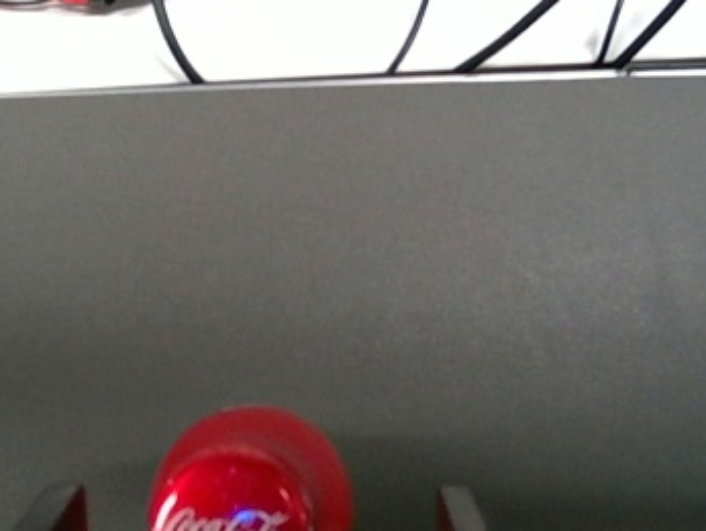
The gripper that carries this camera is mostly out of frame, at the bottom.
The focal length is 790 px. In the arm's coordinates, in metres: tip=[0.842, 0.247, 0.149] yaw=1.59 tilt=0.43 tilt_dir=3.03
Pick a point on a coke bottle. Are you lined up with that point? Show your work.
Coke bottle: pixel (239, 521)
Going straight down, the gripper lands at: (251, 514)
Gap right in the picture ≈ -0.002 m
Gap up in the picture ≈ -0.001 m
Picture right, in the arm's axes = (cos(yaw), sin(yaw)) = (cos(1.59), sin(1.59)) = (-0.019, 1.000)
Picture up, in the arm's axes = (-sin(yaw), cos(yaw)) = (-1.000, -0.019)
Move = gap right · picture right + gap up · picture up = -0.002 · (-0.019, 1.000) + (-0.001) · (-1.000, -0.019) = (0.001, -0.002) m
New position = tip + move = (0.842, 0.247) + (0.001, -0.002) = (0.843, 0.245) m
Length of the move = √(0.001² + (-0.002)²) = 0.002 m
Lined up (within 0.02 m)? 0.002 < 0.02, so yes
